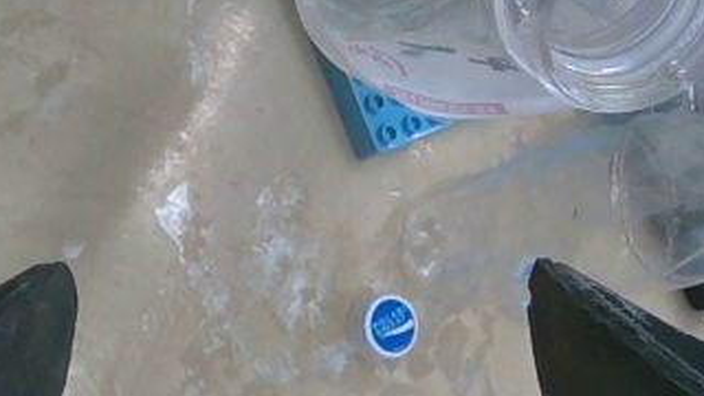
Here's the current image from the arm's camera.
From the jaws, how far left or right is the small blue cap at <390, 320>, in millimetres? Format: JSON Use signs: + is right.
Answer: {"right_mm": 39}
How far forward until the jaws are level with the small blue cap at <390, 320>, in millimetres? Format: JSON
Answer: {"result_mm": 125}
